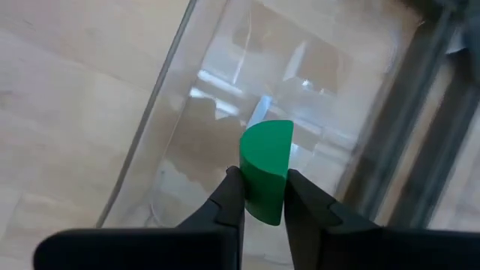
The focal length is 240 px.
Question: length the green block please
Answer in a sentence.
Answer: It comes to about 0.044 m.

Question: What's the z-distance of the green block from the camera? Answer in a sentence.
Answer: I'd estimate 0.107 m.

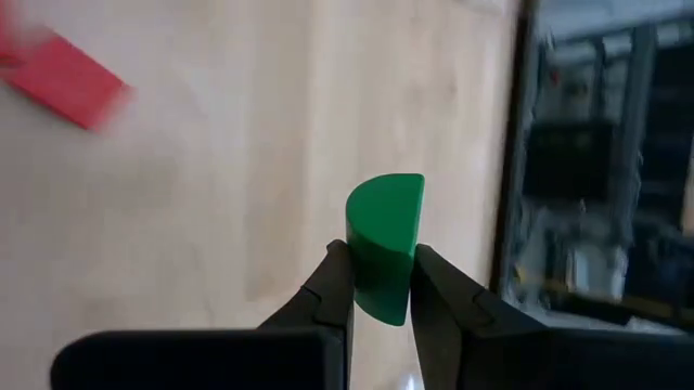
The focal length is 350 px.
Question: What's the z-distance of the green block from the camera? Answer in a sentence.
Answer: I'd estimate 0.110 m.

